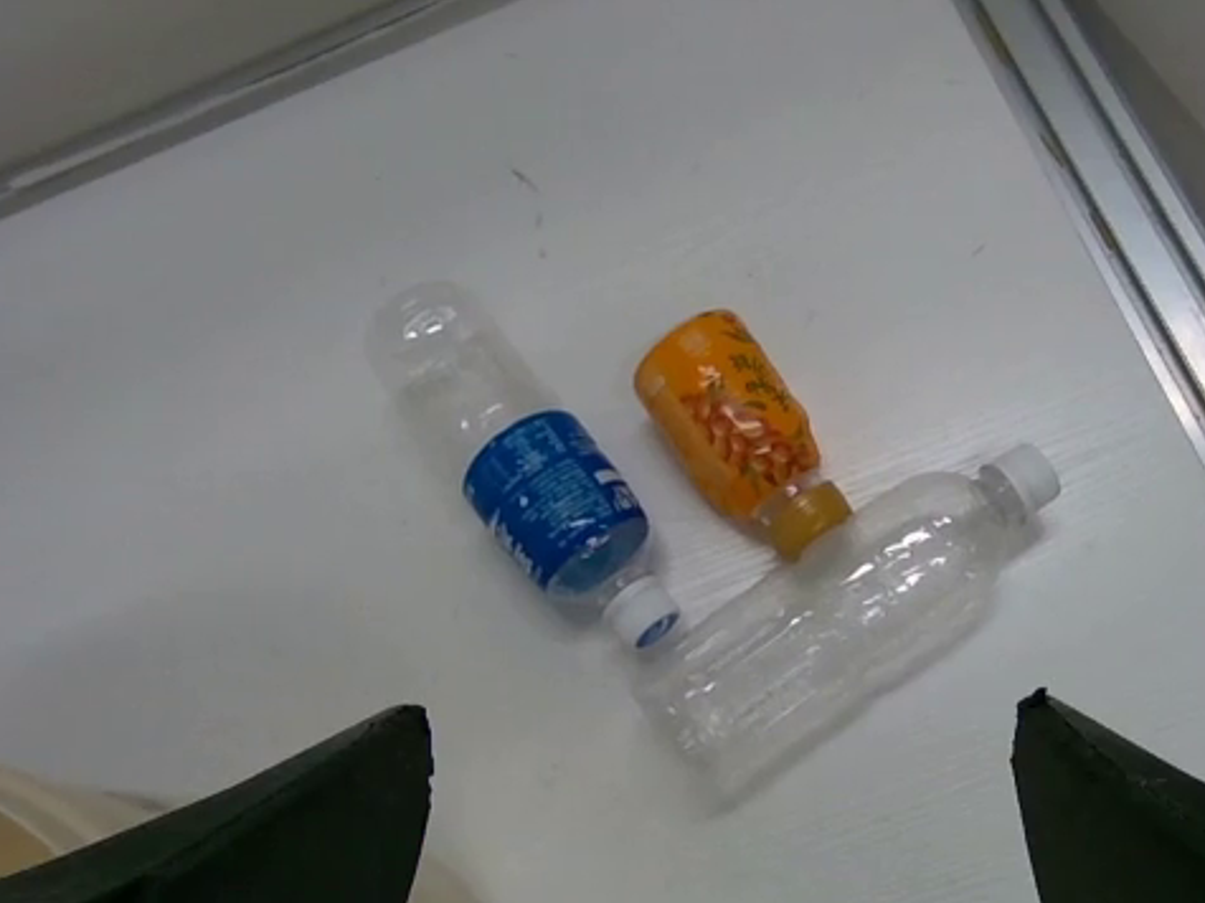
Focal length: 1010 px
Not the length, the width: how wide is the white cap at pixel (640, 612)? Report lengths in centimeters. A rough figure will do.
3 centimeters

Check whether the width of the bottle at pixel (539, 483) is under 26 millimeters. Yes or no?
no

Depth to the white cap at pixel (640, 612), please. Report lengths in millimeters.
456 millimeters

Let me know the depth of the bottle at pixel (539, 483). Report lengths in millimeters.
451 millimeters

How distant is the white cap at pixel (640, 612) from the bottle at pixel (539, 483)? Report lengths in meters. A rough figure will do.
0.07 meters

